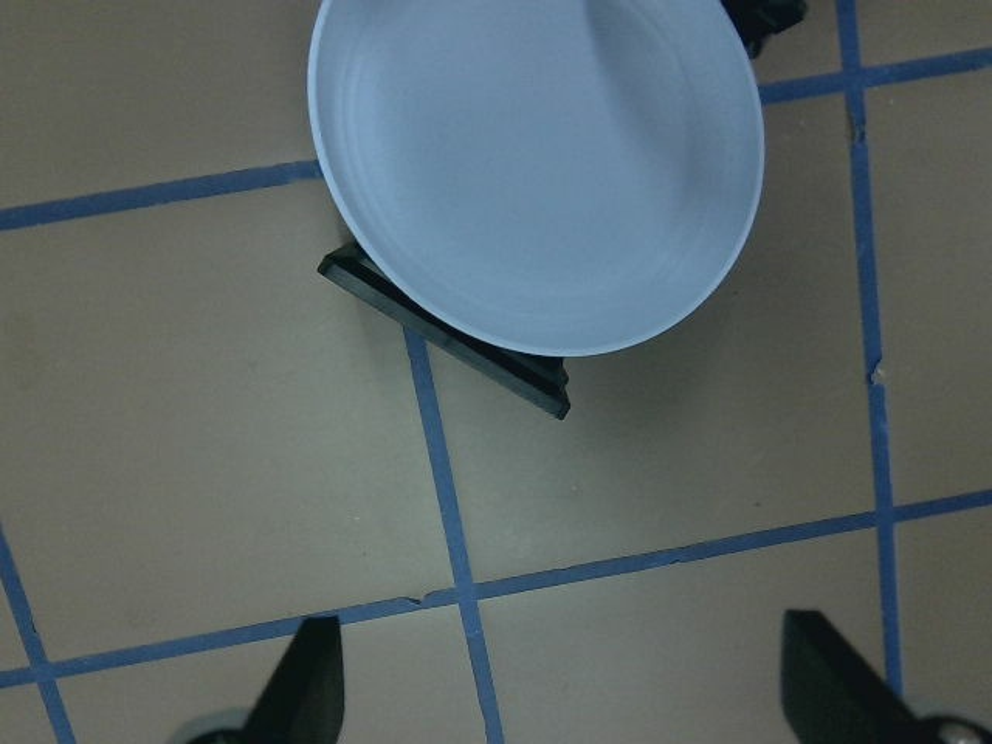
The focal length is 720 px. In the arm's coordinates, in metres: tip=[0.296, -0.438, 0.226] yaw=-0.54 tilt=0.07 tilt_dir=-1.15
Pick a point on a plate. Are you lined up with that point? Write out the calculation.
Plate: at (543, 163)
Where the gripper would land: (502, 419)
Offset right in the picture ≈ 0.020 m
Offset up in the picture ≈ 0.128 m
Picture right, in the arm's axes = (cos(yaw), sin(yaw)) = (cos(-0.54), sin(-0.54)) = (0.858, -0.514)
Picture up, in the arm's axes = (-sin(yaw), cos(yaw)) = (0.514, 0.858)
Move = offset right × picture right + offset up × picture up = 0.020 × (0.858, -0.514) + 0.128 × (0.514, 0.858) = (0.083, 0.100) m
Target = tip + move = (0.296, -0.438) + (0.083, 0.100) = (0.379, -0.338) m
Distance to move = √(0.083² + 0.100²) = 0.130 m
Lined up (within 0.02 m)? 0.130 ≥ 0.02, so no
